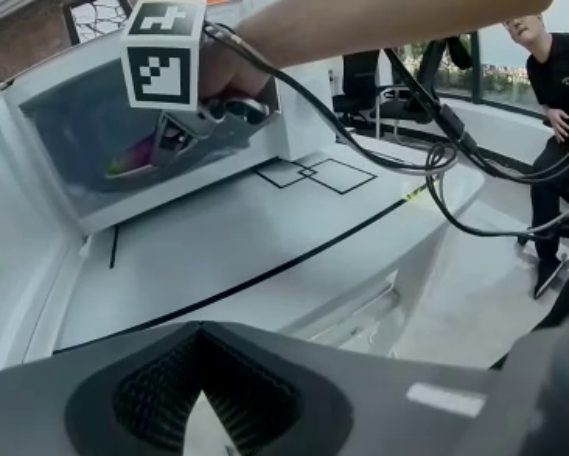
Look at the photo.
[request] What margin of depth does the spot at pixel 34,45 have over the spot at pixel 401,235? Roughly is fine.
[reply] 75 cm
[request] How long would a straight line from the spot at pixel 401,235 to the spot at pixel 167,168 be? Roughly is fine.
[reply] 30 cm
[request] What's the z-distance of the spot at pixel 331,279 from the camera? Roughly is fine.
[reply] 20 cm
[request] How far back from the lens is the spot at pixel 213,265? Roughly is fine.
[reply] 23 cm
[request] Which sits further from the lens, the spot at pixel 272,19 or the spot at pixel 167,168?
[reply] The spot at pixel 167,168
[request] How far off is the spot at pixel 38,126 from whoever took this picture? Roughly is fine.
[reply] 17 cm
